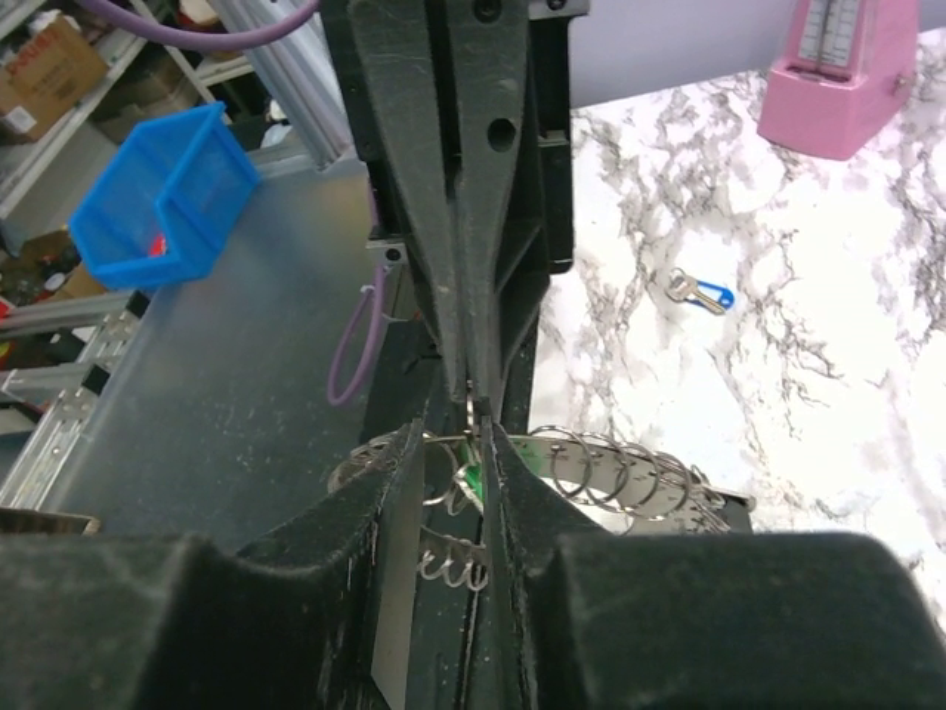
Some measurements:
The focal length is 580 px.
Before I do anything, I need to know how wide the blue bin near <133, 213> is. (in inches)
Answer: 10.3 in.
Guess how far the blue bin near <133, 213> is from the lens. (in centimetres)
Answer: 80.3 cm.
